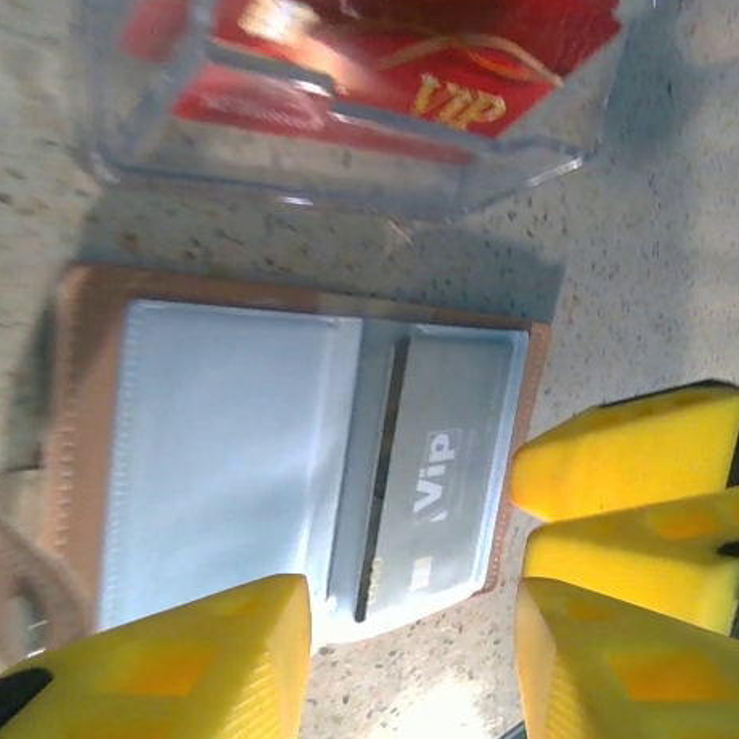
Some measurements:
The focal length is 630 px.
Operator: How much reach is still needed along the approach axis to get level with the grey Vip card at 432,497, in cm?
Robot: 9.0
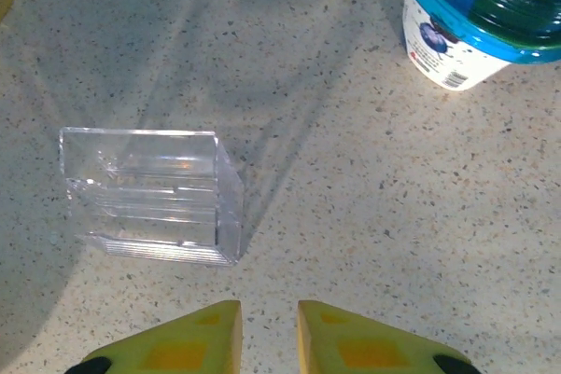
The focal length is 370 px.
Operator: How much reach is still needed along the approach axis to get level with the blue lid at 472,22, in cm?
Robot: 9.6
